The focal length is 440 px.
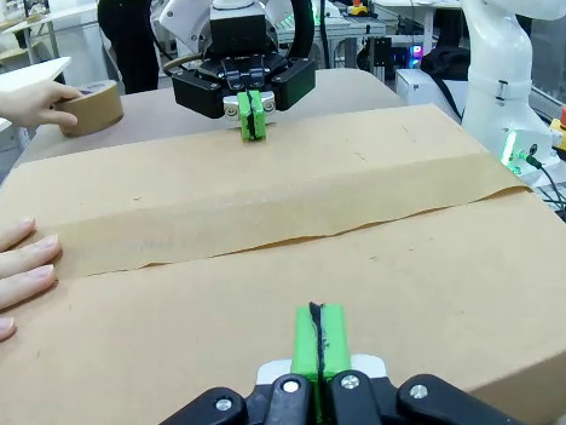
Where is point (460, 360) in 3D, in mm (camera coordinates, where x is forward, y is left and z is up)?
(155, -69, -58)

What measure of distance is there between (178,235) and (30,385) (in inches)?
4.30

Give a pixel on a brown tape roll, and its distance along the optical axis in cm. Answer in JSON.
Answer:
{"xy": [94, 105], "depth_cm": 60.2}

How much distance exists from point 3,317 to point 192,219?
0.115 m

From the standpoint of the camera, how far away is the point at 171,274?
0.674ft

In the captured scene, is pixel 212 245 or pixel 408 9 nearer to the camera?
pixel 212 245

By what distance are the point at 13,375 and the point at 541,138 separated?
815mm

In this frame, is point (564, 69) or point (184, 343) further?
point (564, 69)

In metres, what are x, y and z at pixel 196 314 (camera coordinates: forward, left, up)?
(0.185, 0.038, -0.044)

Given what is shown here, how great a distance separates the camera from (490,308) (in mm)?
174

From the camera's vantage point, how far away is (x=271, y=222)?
9.13 inches

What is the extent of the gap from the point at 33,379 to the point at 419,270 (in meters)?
0.179

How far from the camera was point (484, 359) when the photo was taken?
0.154 m

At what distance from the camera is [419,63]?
215.2 cm

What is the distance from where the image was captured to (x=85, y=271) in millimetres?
209

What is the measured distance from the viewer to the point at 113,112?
2.065 feet

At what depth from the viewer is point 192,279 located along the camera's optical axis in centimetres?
20.2
